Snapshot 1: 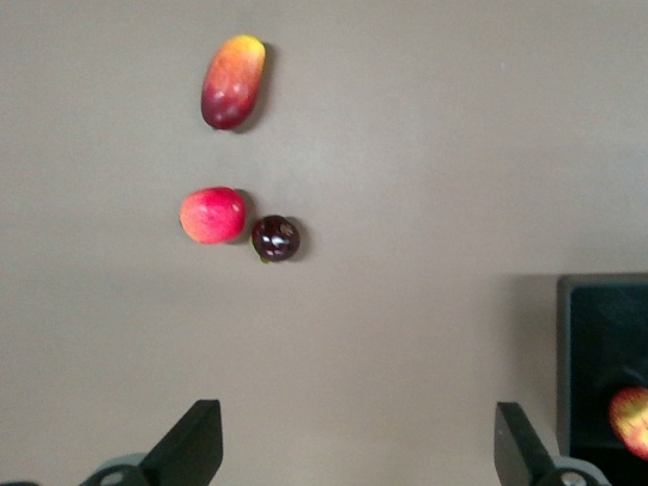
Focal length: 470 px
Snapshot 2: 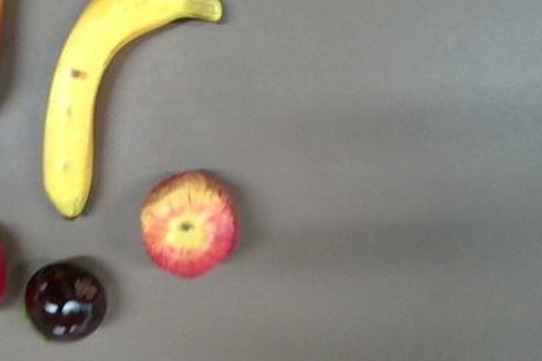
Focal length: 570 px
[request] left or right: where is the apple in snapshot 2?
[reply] left
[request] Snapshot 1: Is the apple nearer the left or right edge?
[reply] right
